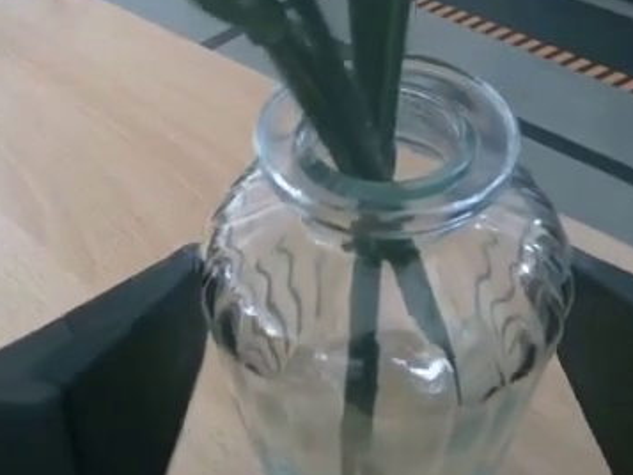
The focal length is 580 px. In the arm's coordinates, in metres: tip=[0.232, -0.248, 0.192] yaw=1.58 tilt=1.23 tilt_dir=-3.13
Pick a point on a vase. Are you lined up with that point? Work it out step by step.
Vase: pixel (390, 288)
Going straight down, the gripper lands at: (384, 276)
Error right in the image: about -0.001 m
Error up in the image: about -0.019 m
Image right, in the arm's axes = (cos(yaw), sin(yaw)) = (cos(1.58), sin(1.58)) = (-0.009, 1.000)
Image up, in the arm's axes = (-sin(yaw), cos(yaw)) = (-1.000, -0.009)
Move = error right * image right + error up * image up = -0.001 * (-0.009, 1.000) + (-0.019) * (-1.000, -0.009) = (0.019, -0.001) m
New position = tip + move = (0.232, -0.248) + (0.019, -0.001) = (0.251, -0.249) m
Distance to move = sqrt(0.019^2 + (-0.001)^2) = 0.019 m
Lined up (within 0.02 m)? 0.019 < 0.02, so yes
